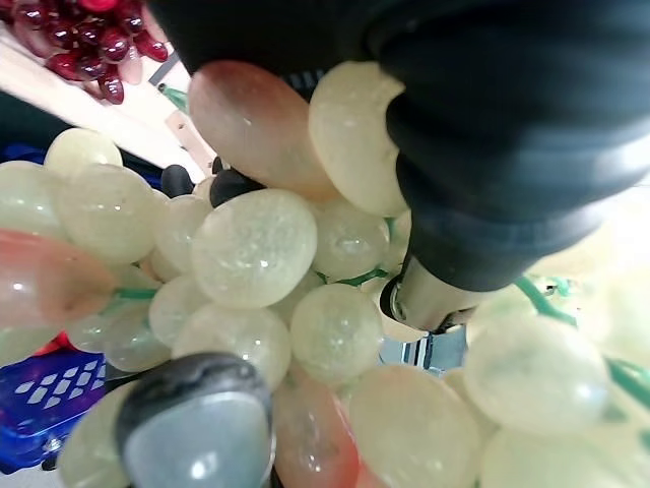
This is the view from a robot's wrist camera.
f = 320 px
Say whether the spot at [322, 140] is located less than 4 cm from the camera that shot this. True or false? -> False
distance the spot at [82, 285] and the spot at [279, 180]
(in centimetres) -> 6.0
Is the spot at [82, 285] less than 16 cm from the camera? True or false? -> True
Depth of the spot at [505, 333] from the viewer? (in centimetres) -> 7.8
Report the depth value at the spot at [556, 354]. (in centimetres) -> 7.2
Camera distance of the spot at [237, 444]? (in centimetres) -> 6.5
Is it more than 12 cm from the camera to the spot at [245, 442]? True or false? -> False
